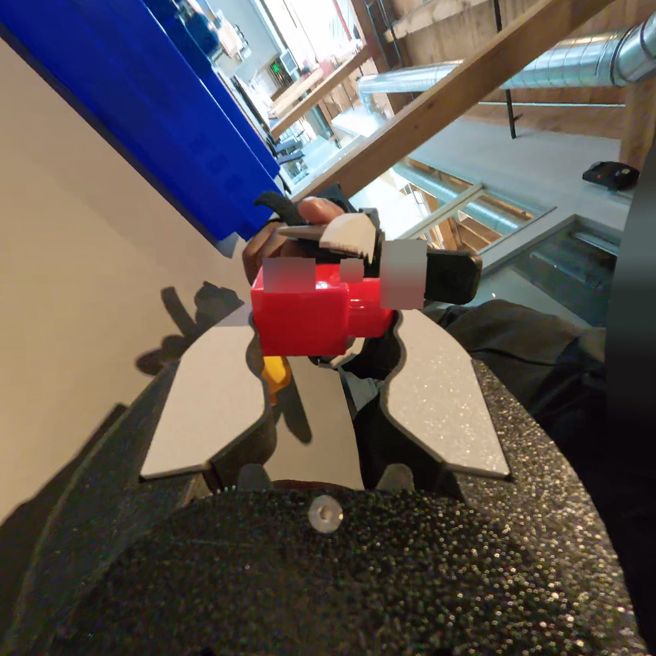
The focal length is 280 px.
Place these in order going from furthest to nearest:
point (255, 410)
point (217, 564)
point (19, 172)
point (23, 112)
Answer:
point (23, 112)
point (19, 172)
point (255, 410)
point (217, 564)

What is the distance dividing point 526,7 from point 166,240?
4.129 m

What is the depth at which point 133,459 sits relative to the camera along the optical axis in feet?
0.203

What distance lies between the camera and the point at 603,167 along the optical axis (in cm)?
202.6

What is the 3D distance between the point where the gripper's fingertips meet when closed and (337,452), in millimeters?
232

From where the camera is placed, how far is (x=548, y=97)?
2.885 m

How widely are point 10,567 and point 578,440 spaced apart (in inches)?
15.74

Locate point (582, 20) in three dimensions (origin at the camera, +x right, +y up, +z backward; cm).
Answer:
(126.4, 152.9, -137.0)

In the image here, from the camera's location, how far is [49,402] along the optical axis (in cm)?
11.8

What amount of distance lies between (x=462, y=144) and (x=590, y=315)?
2969 mm

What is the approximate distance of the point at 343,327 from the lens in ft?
0.371

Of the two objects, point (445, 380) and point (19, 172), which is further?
point (19, 172)

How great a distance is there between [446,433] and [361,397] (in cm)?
53.5

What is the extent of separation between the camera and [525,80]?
2.056m

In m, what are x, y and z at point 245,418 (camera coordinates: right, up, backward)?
(-0.021, -0.023, -0.072)

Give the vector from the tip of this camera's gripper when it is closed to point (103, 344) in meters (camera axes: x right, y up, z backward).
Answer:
(-0.123, -0.019, -0.007)

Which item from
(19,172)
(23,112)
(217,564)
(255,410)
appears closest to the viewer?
(217,564)

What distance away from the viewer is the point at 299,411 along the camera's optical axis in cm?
29.5

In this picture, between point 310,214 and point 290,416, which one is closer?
point 310,214

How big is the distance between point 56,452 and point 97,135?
0.283 meters

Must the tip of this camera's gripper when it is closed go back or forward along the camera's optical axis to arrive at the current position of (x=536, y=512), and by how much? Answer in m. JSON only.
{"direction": "back", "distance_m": 0.090}

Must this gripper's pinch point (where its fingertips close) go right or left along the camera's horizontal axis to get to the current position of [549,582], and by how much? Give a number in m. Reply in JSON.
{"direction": "right", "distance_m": 0.036}

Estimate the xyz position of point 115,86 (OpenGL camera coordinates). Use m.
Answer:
(-0.193, 0.219, -0.250)

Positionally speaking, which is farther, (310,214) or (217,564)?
(310,214)

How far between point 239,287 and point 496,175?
348.9 cm

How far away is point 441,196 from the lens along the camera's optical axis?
4.009 meters

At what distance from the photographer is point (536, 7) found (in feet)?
4.469
